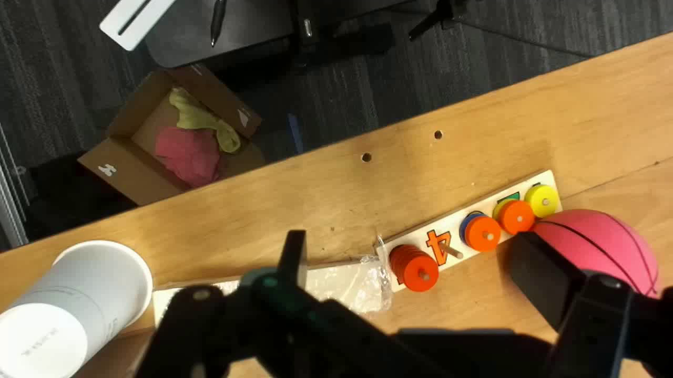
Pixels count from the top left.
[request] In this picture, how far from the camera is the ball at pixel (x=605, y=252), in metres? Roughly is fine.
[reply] 0.34 m
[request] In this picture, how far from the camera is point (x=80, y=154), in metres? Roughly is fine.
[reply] 1.12 m
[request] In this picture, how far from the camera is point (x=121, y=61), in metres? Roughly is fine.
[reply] 1.12 m
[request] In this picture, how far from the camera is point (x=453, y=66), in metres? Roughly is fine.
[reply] 1.34 m
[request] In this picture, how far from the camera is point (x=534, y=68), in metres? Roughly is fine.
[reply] 1.41 m
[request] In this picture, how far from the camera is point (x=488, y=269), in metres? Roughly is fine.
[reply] 0.44 m
